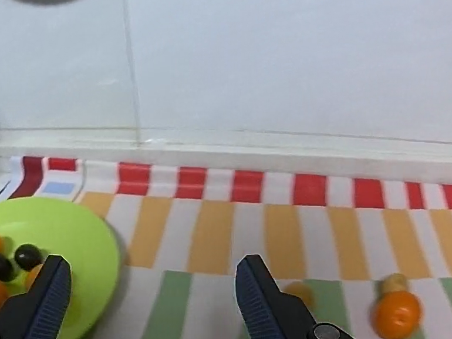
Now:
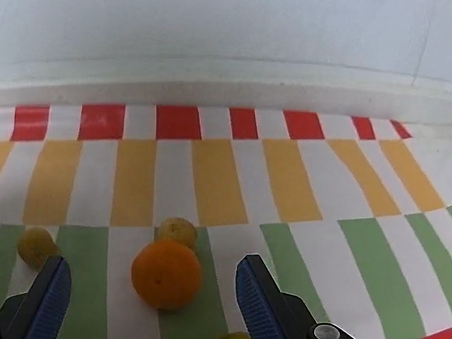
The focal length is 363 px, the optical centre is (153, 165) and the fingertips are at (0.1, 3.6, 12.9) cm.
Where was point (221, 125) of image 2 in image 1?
[399, 196]
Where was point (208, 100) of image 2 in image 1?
[388, 175]
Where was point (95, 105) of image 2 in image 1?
[301, 174]
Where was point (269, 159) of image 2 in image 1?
[435, 226]
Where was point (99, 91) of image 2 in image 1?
[308, 163]
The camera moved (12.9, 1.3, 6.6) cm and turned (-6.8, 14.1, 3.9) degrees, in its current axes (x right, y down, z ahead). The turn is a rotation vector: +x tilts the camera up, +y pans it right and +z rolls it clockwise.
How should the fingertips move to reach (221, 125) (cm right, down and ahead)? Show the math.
Same point in image 1: (399, 196)
Lens distortion: too large to triangulate
Estimated depth ≈ 35.3 cm
Right of the camera = (x − centre x) × depth / focal length = (221 − 153) × 35.3 / 363 = 6.6 cm
Down from the camera = (y − centre y) × depth / focal length = (125 − 165) × 35.3 / 363 = -3.9 cm
From the fingertips = (right, down, depth) − fingertips = (6.6, -3.9, 35.3) − (0.1, 3.6, 12.9) = (6.5, -7.5, 22.4) cm
Would closing now pinch that exact spot? no
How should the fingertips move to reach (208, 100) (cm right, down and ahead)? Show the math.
Same point in image 1: (388, 175)
Lens distortion: too large to triangulate
Estimated depth ≈ 36.3 cm
Right of the camera = (x − centre x) × depth / focal length = (208 − 153) × 36.3 / 363 = 5.5 cm
Down from the camera = (y − centre y) × depth / focal length = (100 − 165) × 36.3 / 363 = -6.5 cm
From the fingertips = (right, down, depth) − fingertips = (5.5, -6.5, 36.3) − (0.1, 3.6, 12.9) = (5.4, -10.1, 23.4) cm
Would closing now pinch that exact spot? no
